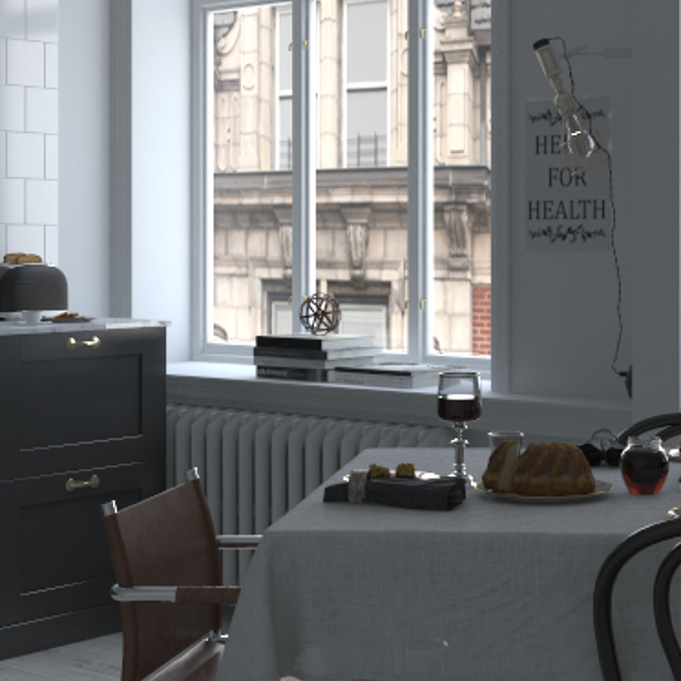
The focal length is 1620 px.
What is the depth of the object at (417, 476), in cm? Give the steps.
Edges: (341, 476), (439, 474)
Real span ≈ 18.7 cm
Span in pixels = √((439 − 341)² + (476 − 474)²) = 98 px
Distance = focal length × real span ÷ span in pixels = 1620 × 18.7 ÷ 98 = 309.1 cm
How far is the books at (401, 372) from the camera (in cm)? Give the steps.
Edges: (331, 370), (473, 374)
Real span ≈ 47.2 cm
Span in pixels = √((473 − 331)² + (374 − 370)²) = 142 px
Distance = focal length × real span ÷ span in pixels = 1620 × 47.2 ÷ 142 = 538.5 cm
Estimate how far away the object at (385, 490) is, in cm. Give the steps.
Edges: (324, 491), (465, 493)
Real span ≈ 24.7 cm
Span in pixels = √((465 − 324)² + (493 − 491)²) = 141 px
Distance = focal length × real span ÷ span in pixels = 1620 × 24.7 ÷ 141 = 283.8 cm
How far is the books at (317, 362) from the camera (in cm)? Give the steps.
Edges: (254, 362), (376, 356)
Real span ≈ 42.3 cm
Span in pixels = √((376 − 254)² + (362 − 356)²) = 122 px
Distance = focal length × real span ÷ span in pixels = 1620 × 42.3 ÷ 122 = 561.7 cm
